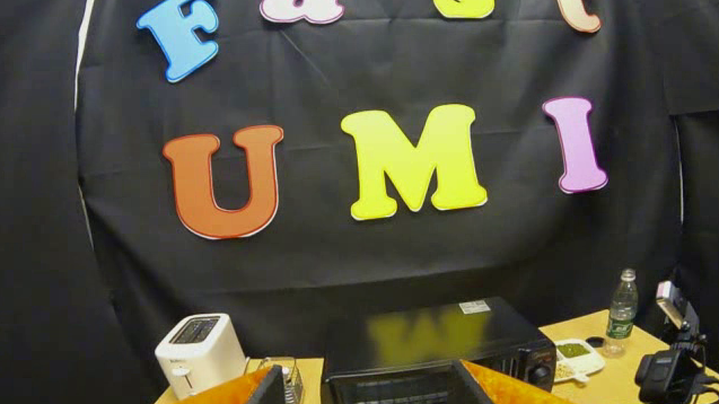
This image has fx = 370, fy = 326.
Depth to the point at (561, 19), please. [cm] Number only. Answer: 79.5
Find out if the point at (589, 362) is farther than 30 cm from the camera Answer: Yes.
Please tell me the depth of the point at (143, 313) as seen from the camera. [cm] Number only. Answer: 79.3
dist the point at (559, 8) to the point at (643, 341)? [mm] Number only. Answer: 1025
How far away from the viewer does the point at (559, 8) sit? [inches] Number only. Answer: 31.1
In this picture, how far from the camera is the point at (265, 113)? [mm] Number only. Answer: 798
